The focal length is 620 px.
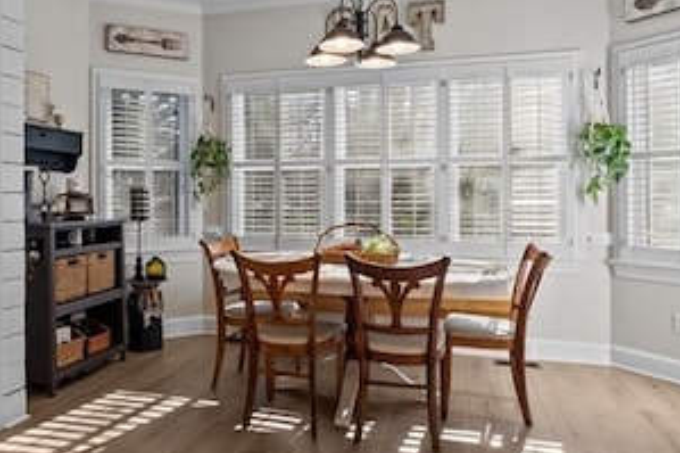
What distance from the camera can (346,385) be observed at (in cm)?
406

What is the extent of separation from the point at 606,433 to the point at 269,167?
10.2 feet

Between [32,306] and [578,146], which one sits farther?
[578,146]

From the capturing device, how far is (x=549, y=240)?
15.6 ft

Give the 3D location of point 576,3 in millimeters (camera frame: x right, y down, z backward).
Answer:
(1693, -1637, -4621)

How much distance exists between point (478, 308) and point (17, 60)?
2.81 meters

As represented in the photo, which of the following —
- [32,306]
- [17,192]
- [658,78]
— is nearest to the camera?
[17,192]

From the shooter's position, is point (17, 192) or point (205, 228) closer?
point (17, 192)

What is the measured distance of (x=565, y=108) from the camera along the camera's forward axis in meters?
4.66

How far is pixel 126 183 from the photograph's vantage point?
500 cm

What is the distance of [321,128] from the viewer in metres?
5.16

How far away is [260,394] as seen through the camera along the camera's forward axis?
3.80 m

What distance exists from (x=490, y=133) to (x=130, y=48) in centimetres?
298

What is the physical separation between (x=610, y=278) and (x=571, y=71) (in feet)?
4.97

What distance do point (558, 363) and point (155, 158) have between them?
140 inches

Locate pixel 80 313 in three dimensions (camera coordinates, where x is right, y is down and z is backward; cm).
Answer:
(-181, 59, -412)

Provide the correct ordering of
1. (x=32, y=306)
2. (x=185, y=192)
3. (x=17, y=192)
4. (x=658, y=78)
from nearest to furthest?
1. (x=17, y=192)
2. (x=32, y=306)
3. (x=658, y=78)
4. (x=185, y=192)

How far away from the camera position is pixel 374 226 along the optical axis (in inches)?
201

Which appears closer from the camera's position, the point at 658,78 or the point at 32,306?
the point at 32,306

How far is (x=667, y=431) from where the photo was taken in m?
3.47

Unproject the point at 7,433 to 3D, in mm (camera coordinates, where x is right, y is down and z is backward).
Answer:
(-1695, 1047, -3019)

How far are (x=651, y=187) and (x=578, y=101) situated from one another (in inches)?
30.4

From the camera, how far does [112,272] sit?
14.1 ft
